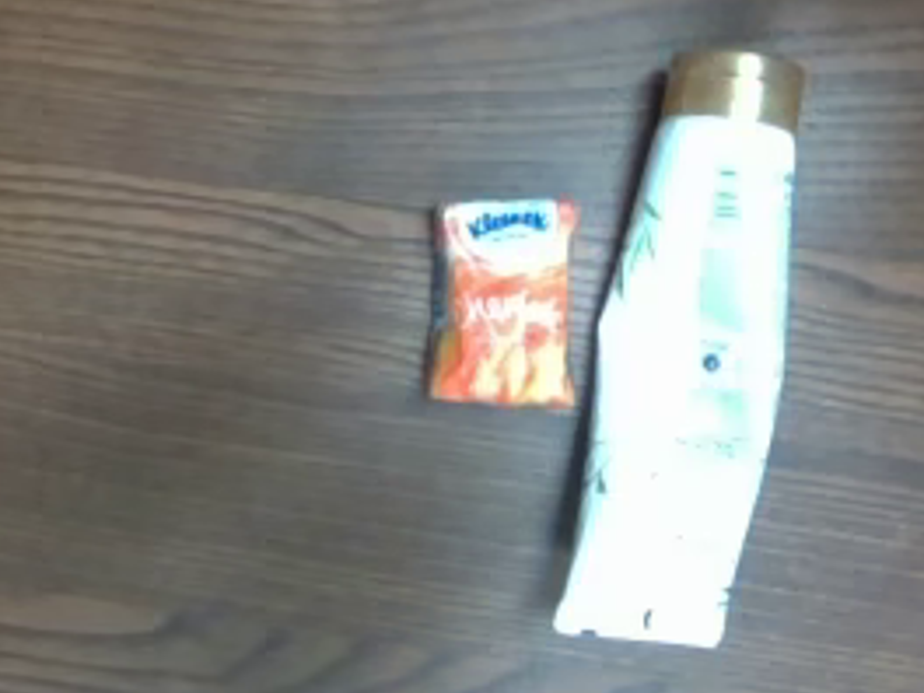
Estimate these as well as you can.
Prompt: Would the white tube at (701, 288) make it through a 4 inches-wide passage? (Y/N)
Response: Y.

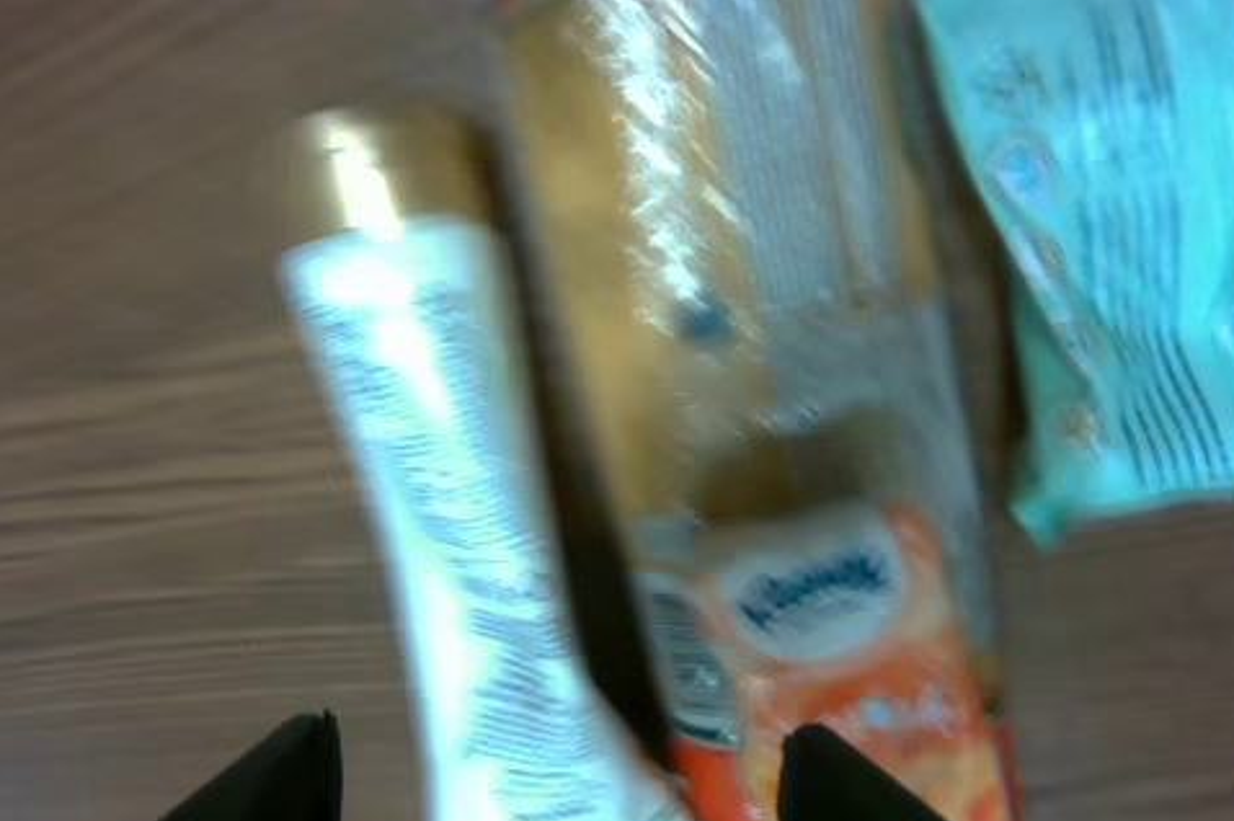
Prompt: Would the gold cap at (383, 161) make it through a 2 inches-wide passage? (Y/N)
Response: Y.

